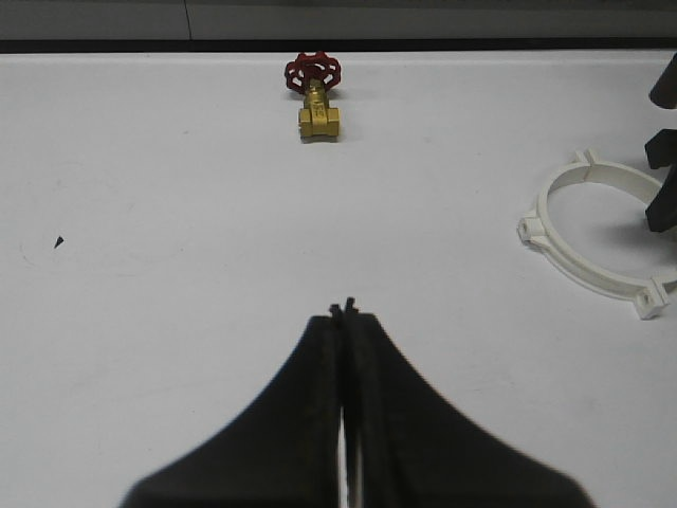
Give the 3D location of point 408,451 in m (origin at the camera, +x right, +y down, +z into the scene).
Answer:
(0.009, 0.028, 0.067)

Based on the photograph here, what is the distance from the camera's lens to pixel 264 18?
0.518 metres

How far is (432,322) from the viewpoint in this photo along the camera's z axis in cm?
35.8

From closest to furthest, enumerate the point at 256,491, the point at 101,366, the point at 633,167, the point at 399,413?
the point at 256,491
the point at 399,413
the point at 101,366
the point at 633,167

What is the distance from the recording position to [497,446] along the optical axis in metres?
0.069

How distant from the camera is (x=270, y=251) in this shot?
1.261ft

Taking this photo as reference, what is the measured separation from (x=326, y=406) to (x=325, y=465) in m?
0.014

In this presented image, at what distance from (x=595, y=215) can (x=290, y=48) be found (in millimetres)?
334

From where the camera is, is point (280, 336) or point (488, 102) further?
point (488, 102)

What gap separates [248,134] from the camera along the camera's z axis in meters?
0.458

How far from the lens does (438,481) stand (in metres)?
0.060

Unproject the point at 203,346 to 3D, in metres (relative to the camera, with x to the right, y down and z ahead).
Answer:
(-0.088, 0.075, 0.336)

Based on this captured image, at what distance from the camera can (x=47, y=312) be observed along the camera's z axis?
13.50 inches

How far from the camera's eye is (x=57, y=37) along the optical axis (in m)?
0.508

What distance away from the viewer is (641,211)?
1.422ft

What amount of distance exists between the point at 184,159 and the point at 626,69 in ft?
1.536

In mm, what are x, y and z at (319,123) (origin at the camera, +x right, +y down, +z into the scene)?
(-17, -92, 447)

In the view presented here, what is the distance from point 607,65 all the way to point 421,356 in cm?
41.3

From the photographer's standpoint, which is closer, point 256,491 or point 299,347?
point 256,491

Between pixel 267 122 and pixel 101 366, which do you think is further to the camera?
pixel 267 122

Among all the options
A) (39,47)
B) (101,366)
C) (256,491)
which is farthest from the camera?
(39,47)

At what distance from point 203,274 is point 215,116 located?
0.551 ft

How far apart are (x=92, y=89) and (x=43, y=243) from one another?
0.574 ft
